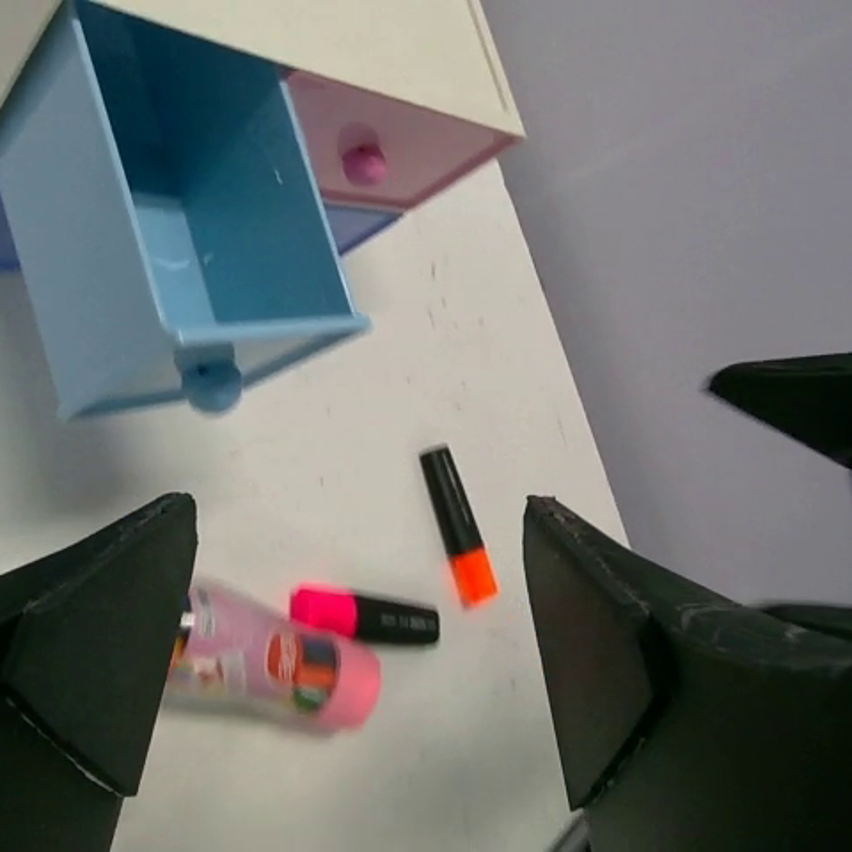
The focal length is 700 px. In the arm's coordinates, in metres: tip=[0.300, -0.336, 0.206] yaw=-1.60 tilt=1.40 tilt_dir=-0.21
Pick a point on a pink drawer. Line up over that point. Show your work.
Pink drawer: at (384, 151)
Where the gripper would land: (20, 620)
Gap right in the image ≈ 0.066 m
Gap up in the image ≈ 0.199 m
Image right, in the arm's axes = (cos(yaw), sin(yaw)) = (cos(-1.60), sin(-1.60)) = (-0.029, -1.000)
Image up, in the arm's axes = (-sin(yaw), cos(yaw)) = (1.000, -0.029)
Move = gap right * image right + gap up * image up = 0.066 * (-0.029, -1.000) + 0.199 * (1.000, -0.029) = (0.197, -0.072) m
New position = tip + move = (0.300, -0.336) + (0.197, -0.072) = (0.497, -0.408) m
Distance to move = sqrt(0.197^2 + (-0.072)^2) = 0.210 m
Lined up before moving (within 0.02 m)? 0.210 >= 0.02, so no
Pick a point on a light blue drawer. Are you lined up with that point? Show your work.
Light blue drawer: at (178, 258)
Where the gripper would land: (20, 620)
Gap right in the image ≈ -0.001 m
Gap up in the image ≈ 0.127 m
Image right, in the arm's axes = (cos(yaw), sin(yaw)) = (cos(-1.60), sin(-1.60)) = (-0.029, -1.000)
Image up, in the arm's axes = (-sin(yaw), cos(yaw)) = (1.000, -0.029)
Move = gap right * image right + gap up * image up = -0.001 * (-0.029, -1.000) + 0.127 * (1.000, -0.029) = (0.127, -0.003) m
New position = tip + move = (0.300, -0.336) + (0.127, -0.003) = (0.427, -0.339) m
Distance to move = sqrt(0.127^2 + (-0.003)^2) = 0.127 m
Lined up (within 0.02 m)? 0.127 >= 0.02, so no
